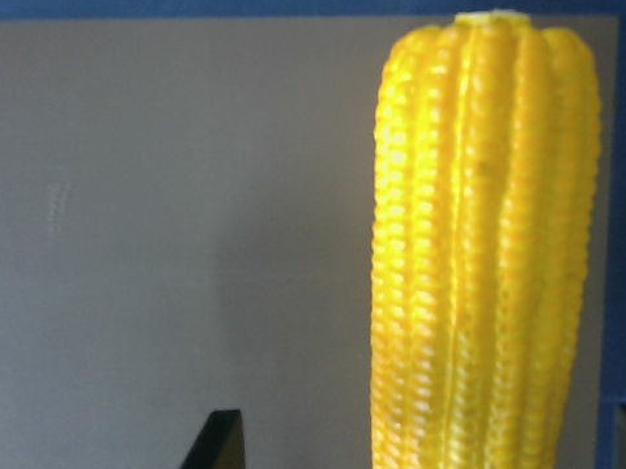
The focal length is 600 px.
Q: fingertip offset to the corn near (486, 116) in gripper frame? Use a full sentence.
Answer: Seen from the gripper's frame, the fingertips reach the corn by moving 0.011m right, 0.079m up and 0.023m back.
